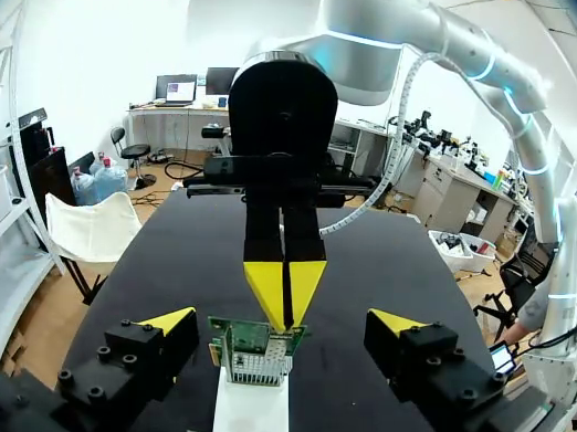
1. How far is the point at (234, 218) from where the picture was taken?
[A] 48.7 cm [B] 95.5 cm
A
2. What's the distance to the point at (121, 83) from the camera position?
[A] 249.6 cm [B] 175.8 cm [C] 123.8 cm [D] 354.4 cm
B
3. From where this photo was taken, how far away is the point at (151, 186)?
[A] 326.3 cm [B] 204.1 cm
B
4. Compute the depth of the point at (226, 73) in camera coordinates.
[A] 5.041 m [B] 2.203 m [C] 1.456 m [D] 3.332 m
B
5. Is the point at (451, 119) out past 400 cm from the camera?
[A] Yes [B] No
B
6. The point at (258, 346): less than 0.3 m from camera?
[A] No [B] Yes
B
